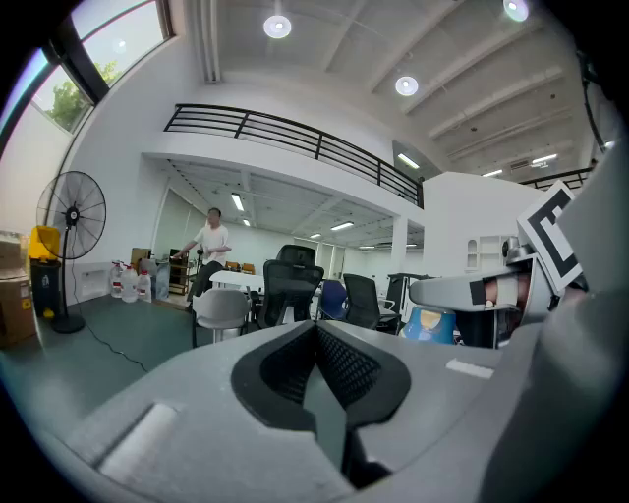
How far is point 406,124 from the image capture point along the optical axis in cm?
296.0

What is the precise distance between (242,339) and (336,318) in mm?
1790

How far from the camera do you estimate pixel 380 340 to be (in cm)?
7.4

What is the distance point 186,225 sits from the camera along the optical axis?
3.786m

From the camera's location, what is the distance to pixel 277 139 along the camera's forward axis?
7.727ft

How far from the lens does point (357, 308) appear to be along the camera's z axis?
148.1 centimetres

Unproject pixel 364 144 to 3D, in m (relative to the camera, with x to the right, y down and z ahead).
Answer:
(1.204, -2.523, 3.068)

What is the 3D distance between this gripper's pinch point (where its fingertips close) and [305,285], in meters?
1.212

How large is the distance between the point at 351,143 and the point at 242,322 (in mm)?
3719

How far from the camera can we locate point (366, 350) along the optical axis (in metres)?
0.065

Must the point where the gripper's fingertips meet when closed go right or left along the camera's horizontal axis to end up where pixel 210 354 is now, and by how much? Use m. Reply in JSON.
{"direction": "left", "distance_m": 0.059}

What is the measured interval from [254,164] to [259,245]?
442.7 cm

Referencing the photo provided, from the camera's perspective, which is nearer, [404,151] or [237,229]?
[404,151]

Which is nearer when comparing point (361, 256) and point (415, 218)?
point (415, 218)

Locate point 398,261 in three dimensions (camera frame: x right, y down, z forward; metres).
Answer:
(1.839, 0.288, 2.985)

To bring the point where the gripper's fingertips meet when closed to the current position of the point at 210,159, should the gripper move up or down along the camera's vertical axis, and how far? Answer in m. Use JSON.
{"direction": "up", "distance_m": 1.477}

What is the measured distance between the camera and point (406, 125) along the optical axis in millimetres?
2978

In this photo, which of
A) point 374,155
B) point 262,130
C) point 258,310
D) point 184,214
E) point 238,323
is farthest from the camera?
point 184,214

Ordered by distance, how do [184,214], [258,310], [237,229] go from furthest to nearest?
[237,229], [184,214], [258,310]

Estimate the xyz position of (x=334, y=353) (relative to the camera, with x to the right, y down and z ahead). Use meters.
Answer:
(0.013, 0.067, 0.083)

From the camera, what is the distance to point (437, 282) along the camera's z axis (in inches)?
4.43

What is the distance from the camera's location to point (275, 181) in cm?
298.4

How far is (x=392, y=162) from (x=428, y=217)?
1758 mm

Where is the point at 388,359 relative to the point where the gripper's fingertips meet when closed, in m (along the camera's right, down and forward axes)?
(0.027, -0.002, -0.055)

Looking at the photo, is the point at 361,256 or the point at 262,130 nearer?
the point at 262,130

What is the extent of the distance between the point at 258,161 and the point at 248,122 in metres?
1.088

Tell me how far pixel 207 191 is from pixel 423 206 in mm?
6179
